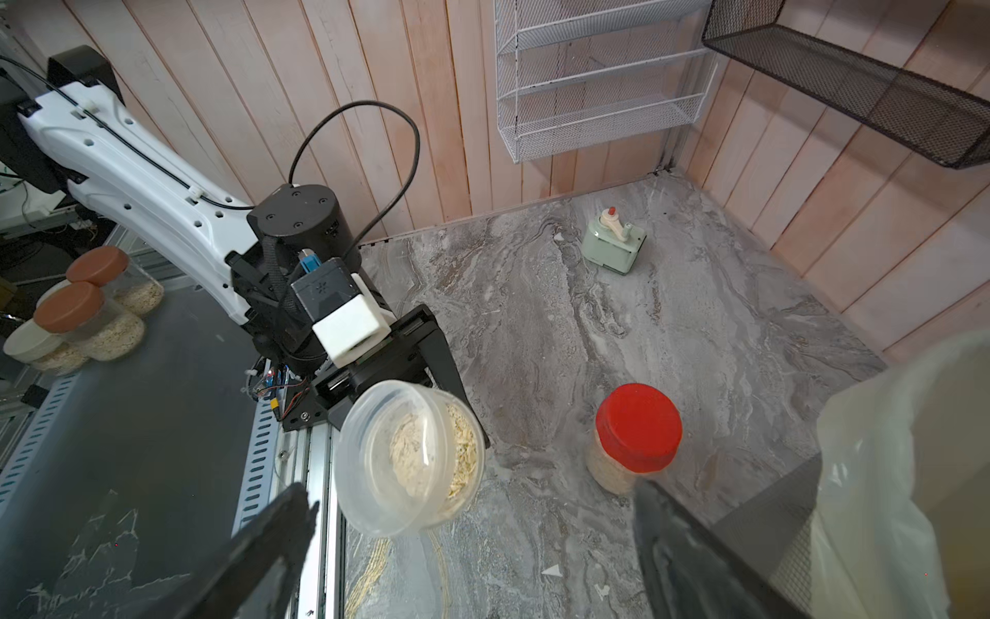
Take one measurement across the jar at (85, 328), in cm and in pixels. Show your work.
Real span ≈ 8.9 cm
Edge pixels: (75, 347), (105, 297)
Apparent span = √((105 - 75)² + (347 - 297)²) = 58 px
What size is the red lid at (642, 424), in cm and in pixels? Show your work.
Real span ≈ 7.1 cm
Edge pixels: (615, 459), (665, 395)
Apparent span = √((665 - 615)² + (459 - 395)²) = 81 px
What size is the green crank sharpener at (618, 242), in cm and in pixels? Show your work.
Real span ≈ 8.6 cm
Edge pixels: (587, 227), (638, 252)
Apparent span = √((638 - 587)² + (252 - 227)²) = 57 px
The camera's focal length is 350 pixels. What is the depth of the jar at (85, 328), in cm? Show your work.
Depth = focal length × real span / apparent span = 350 × 8.9 / 58 = 53.7 cm
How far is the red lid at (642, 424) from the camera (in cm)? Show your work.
Depth = focal length × real span / apparent span = 350 × 7.1 / 81 = 30.7 cm
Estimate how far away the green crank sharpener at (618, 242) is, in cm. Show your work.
Depth = focal length × real span / apparent span = 350 × 8.6 / 57 = 52.8 cm
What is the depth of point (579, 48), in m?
0.56
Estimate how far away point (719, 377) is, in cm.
45.7
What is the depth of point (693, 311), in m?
0.52
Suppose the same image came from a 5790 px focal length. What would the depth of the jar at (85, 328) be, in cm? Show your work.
Depth = focal length × real span / apparent span = 5790 × 8.9 / 58 = 888.5 cm
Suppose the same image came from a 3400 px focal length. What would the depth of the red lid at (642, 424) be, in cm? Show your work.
Depth = focal length × real span / apparent span = 3400 × 7.1 / 81 = 298.0 cm
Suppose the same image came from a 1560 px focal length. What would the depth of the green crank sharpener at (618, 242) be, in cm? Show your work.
Depth = focal length × real span / apparent span = 1560 × 8.6 / 57 = 235.4 cm
